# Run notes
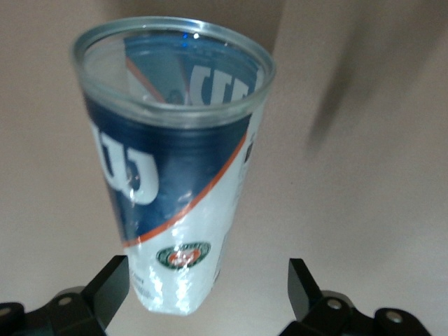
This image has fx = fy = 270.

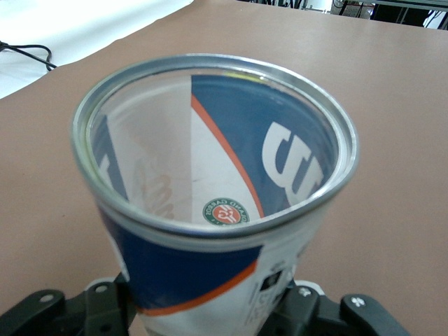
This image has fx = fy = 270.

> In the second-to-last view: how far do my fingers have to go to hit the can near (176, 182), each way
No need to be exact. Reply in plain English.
Seen from the gripper's frame, the fingertips reach the can near (176, 182) by moving 1 cm to the left, 6 cm up and 6 cm back.
